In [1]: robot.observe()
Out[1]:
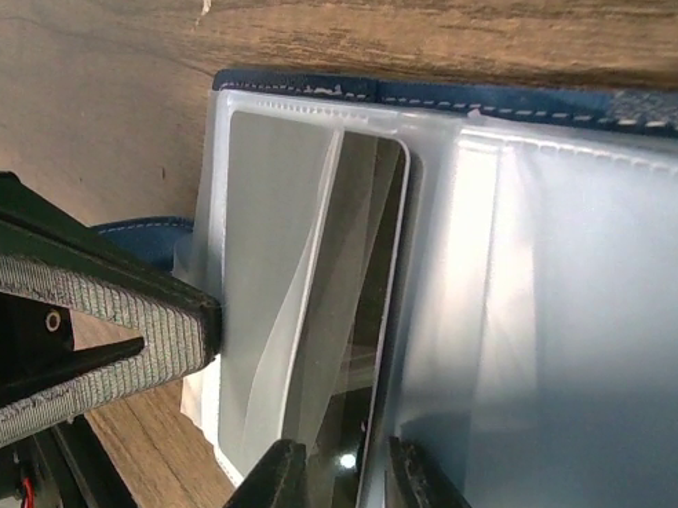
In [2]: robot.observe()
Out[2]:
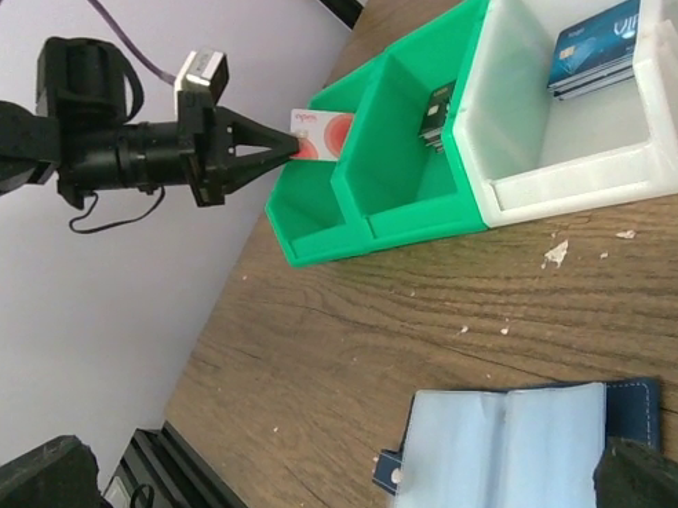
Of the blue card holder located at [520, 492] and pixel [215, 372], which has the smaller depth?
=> The blue card holder located at [520, 492].
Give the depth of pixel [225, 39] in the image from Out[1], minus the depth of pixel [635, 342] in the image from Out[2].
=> -135 mm.
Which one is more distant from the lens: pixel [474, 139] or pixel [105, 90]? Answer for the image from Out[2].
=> Pixel [105, 90].
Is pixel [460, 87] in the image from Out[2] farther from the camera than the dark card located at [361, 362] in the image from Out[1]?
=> Yes.
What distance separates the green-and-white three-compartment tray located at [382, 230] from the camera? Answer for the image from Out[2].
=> 428 mm.
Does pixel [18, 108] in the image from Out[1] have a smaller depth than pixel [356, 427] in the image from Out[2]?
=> Yes.
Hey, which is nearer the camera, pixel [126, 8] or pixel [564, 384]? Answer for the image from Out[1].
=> Pixel [564, 384].
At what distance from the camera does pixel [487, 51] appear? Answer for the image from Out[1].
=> 82 mm.
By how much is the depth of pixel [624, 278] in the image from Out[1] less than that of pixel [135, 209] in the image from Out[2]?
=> 675 mm.
